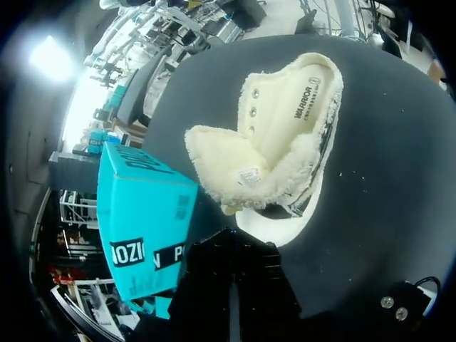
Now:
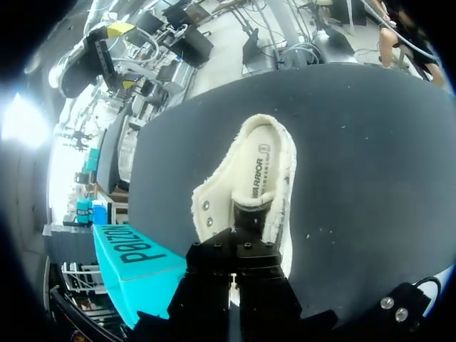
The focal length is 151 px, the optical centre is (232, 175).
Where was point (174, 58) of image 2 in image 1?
[224, 16]
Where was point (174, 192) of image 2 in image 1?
[206, 113]
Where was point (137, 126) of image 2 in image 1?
[173, 67]
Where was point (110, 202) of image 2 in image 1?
[126, 134]
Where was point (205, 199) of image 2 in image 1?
[257, 88]
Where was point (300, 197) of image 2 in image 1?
[339, 133]
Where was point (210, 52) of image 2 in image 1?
[262, 20]
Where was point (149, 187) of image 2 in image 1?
[178, 110]
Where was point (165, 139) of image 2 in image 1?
[208, 68]
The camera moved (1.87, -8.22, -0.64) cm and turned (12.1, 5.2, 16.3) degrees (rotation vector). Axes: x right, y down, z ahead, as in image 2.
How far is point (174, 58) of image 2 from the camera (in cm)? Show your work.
Match in image 1: (224, 16)
Lens distortion: too large to triangulate
Estimated depth ≈ 153.3 cm
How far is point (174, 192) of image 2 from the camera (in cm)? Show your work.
Match in image 1: (206, 113)
Lens distortion: too large to triangulate
Estimated depth ≈ 31.7 cm
